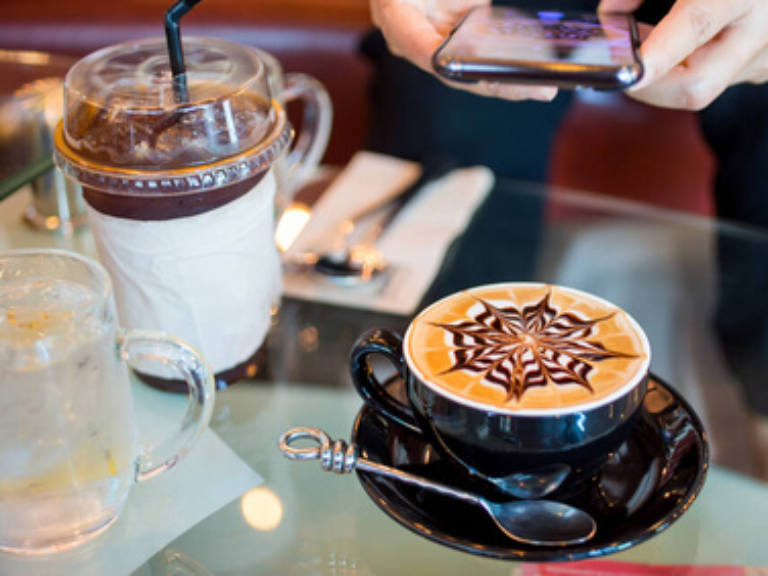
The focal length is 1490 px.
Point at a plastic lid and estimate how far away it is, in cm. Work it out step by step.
Location: (168, 121)
Edge pixels: (60, 125), (282, 111)
Apparent size = √((282 − 60)² + (125 − 111)²) = 222 px
Physical size ≈ 9.6 cm
Depth = focal length × physical size / apparent size = 1490 × 9.6 / 222 = 64.4 cm
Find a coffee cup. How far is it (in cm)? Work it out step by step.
Location: (188, 188)
Edge pixels: (160, 41), (217, 385)
Apparent size = √((217 − 160)² + (385 − 41)²) = 349 px
Physical size ≈ 15.2 cm
Depth = focal length × physical size / apparent size = 1490 × 15.2 / 349 = 64.9 cm
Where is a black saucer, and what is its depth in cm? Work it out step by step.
Location: (609, 495)
Edge pixels: (368, 491), (707, 470)
Apparent size = √((707 − 368)² + (491 − 470)²) = 340 px
Physical size ≈ 14.1 cm
Depth = focal length × physical size / apparent size = 1490 × 14.1 / 340 = 61.8 cm
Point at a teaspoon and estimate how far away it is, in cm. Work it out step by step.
Location: (503, 513)
Edge pixels: (278, 440), (593, 534)
Apparent size = √((593 − 278)² + (534 − 440)²) = 329 px
Physical size ≈ 13.2 cm
Depth = focal length × physical size / apparent size = 1490 × 13.2 / 329 = 59.8 cm
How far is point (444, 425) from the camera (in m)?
0.59
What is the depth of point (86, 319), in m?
0.58
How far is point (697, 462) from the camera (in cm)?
62.1
